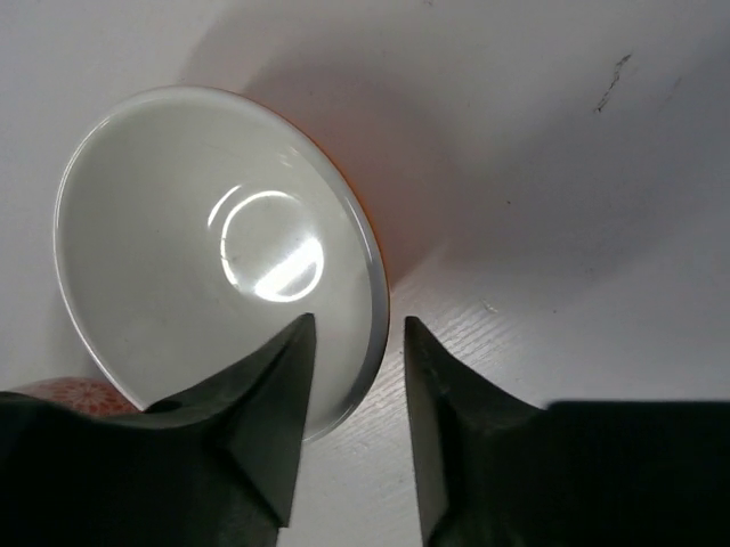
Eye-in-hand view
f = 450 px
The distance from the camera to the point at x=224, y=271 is 18.1 cm.
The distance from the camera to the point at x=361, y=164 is 16.6 cm.
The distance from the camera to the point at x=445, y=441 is 6.3 cm.
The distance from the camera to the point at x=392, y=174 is 16.4 cm.
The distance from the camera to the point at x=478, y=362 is 17.7 cm.
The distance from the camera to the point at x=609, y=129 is 14.0 cm.
